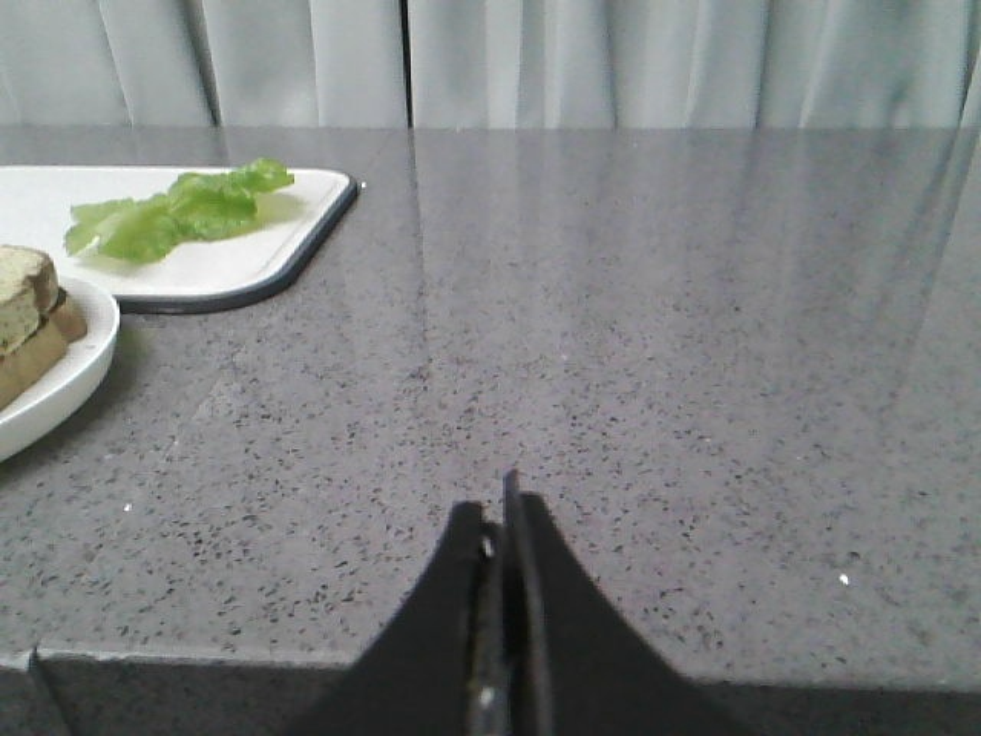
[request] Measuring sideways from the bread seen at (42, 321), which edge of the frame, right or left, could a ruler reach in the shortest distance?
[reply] left
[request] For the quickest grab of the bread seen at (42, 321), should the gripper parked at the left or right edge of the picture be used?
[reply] left
